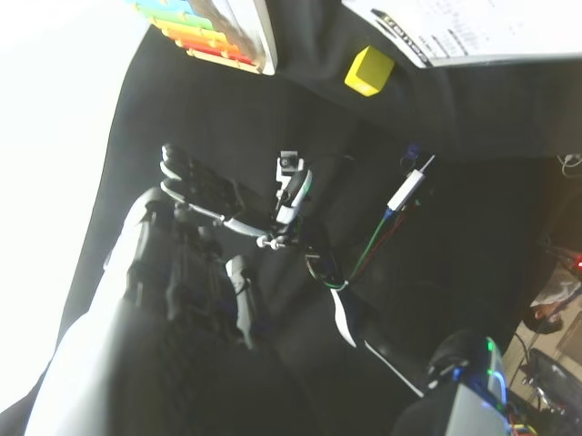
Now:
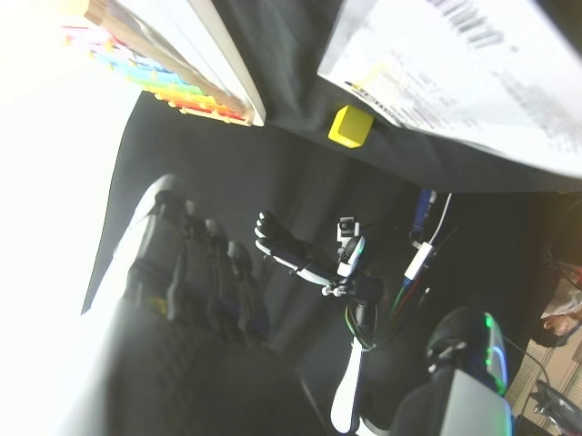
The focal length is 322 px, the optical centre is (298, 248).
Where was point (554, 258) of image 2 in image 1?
[552, 243]
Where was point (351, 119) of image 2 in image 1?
[371, 60]
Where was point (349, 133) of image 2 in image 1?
[368, 75]
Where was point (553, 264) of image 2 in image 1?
[550, 250]
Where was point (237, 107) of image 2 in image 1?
[248, 51]
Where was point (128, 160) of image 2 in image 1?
[130, 103]
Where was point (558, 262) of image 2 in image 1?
[556, 247]
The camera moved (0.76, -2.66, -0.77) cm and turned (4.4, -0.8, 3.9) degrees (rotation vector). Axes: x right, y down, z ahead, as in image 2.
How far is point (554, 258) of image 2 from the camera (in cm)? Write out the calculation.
In image 1: (552, 243)
Lens distortion: too large to triangulate
Depth: about 87.5 cm
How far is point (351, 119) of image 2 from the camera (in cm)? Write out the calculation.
In image 1: (371, 60)
Lens distortion: too large to triangulate
Depth: about 27.6 cm
